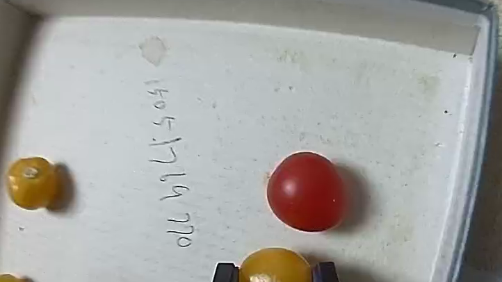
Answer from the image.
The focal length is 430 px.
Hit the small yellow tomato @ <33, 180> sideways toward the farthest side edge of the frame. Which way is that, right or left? right
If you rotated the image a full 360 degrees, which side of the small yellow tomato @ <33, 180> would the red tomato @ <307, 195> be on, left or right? right
